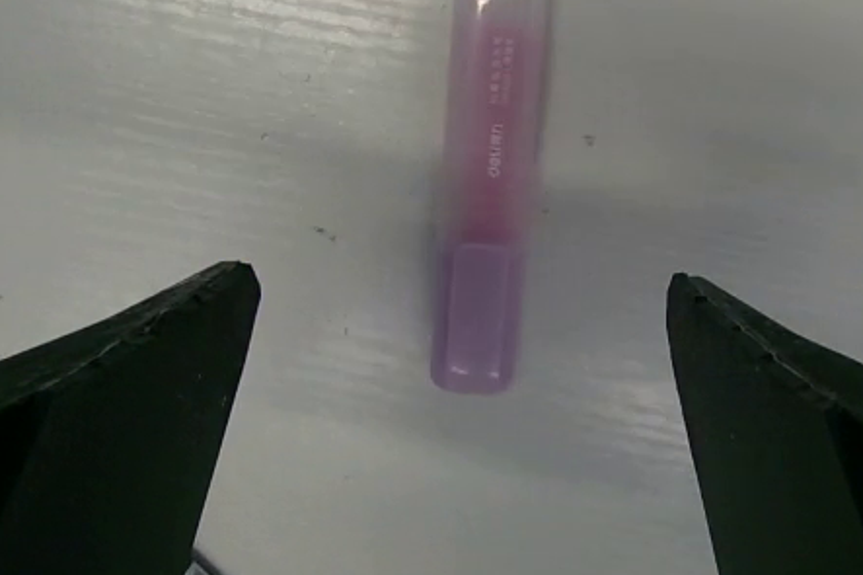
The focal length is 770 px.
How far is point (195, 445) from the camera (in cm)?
12.2
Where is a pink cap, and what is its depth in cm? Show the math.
Position in the image: (497, 67)
Endpoints: (444, 170), (536, 177)
Span in pixels = √((536 - 444)² + (177 - 170)²) = 92 px
True span ≈ 2.4 cm
Distance from the camera = focal length · true span / span in pixels = 770 · 2.4 / 92 = 20.1 cm
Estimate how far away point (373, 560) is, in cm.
23.1
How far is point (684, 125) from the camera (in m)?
0.205
